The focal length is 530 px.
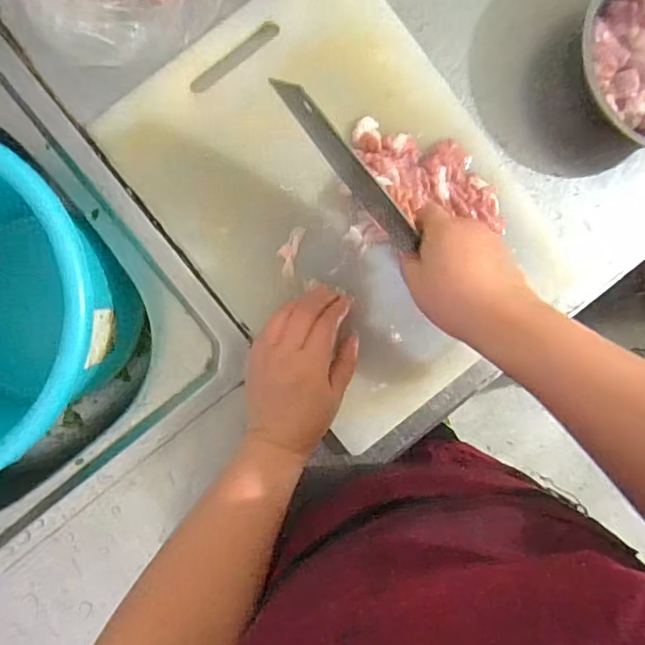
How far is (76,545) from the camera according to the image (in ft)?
1.61

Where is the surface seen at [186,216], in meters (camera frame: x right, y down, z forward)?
(-0.123, -0.096, 0.479)

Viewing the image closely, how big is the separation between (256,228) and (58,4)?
235 millimetres

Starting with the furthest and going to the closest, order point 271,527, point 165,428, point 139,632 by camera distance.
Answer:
1. point 165,428
2. point 271,527
3. point 139,632

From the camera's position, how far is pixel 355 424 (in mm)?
489

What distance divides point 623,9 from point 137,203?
470 mm

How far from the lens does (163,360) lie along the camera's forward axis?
1.662ft

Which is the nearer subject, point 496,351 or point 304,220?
point 496,351

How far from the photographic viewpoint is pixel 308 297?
1.502 ft

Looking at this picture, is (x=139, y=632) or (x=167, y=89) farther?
(x=167, y=89)

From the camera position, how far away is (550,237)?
507 millimetres

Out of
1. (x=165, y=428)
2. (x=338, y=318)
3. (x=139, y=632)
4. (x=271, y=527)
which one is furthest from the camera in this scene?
(x=165, y=428)

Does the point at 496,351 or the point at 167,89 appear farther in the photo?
the point at 167,89

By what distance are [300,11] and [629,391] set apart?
409 mm

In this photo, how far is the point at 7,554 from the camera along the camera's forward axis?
482 millimetres

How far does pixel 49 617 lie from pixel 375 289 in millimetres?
437

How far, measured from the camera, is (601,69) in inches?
18.72

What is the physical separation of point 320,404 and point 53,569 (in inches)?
11.96

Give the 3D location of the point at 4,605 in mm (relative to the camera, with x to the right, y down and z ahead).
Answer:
(-296, 263, 492)

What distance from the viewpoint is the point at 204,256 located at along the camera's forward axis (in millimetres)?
479

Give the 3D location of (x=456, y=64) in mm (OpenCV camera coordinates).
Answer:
(125, -240, 490)

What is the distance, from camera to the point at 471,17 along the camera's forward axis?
49.3 cm

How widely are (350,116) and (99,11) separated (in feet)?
0.74
